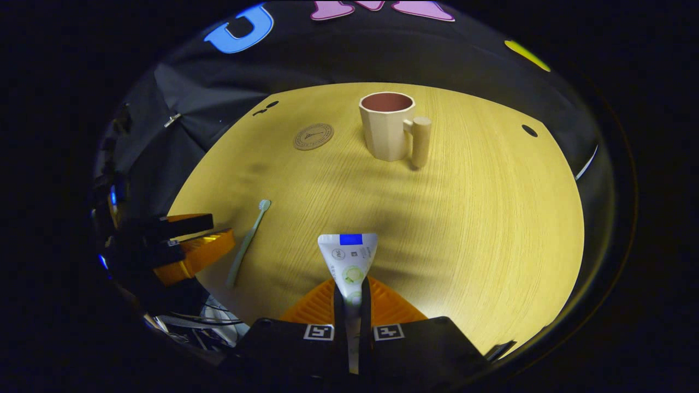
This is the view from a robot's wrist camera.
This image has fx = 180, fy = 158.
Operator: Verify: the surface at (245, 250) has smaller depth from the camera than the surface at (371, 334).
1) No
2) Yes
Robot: 1
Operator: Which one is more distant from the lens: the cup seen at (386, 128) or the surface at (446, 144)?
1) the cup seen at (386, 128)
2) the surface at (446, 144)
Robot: 2
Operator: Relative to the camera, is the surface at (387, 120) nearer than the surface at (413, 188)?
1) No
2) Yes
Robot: 2
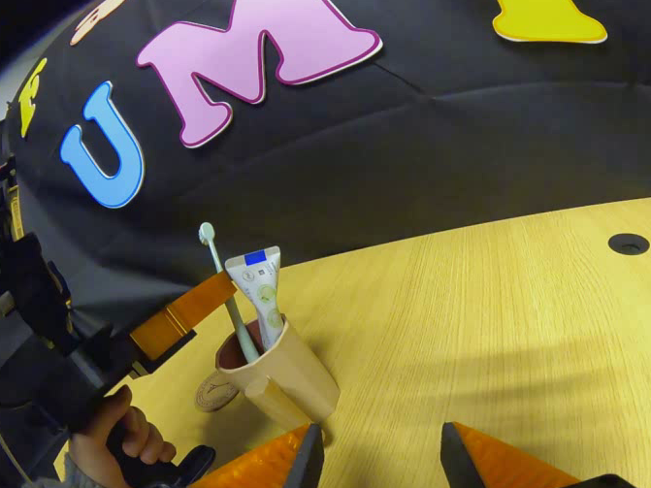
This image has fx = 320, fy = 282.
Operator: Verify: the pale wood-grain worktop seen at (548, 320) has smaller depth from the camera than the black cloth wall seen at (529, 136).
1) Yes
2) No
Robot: 1
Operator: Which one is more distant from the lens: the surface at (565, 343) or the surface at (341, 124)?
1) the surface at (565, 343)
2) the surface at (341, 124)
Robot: 2
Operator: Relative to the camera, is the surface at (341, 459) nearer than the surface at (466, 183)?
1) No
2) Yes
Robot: 2
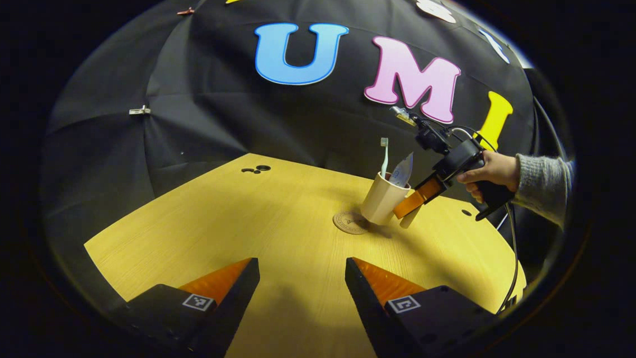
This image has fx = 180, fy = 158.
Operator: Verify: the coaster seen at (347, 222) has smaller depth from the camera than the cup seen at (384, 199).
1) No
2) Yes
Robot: 1
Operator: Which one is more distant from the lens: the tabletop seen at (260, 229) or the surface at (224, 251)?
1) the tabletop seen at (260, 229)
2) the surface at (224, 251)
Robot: 1
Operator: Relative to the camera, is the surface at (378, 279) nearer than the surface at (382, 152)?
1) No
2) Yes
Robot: 2
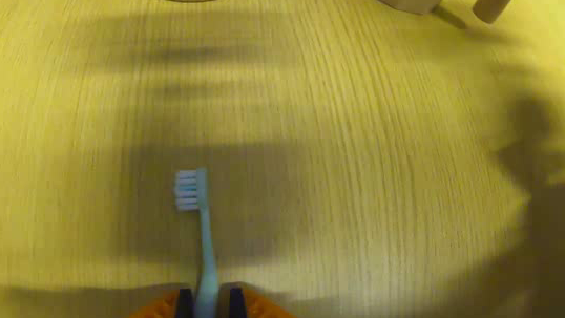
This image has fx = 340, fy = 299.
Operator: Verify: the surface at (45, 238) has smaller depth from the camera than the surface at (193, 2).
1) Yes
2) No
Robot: 1
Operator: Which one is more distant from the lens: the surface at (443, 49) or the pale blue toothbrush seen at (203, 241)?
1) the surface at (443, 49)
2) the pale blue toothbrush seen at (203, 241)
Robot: 1
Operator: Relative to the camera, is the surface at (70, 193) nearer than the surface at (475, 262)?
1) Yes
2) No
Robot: 1
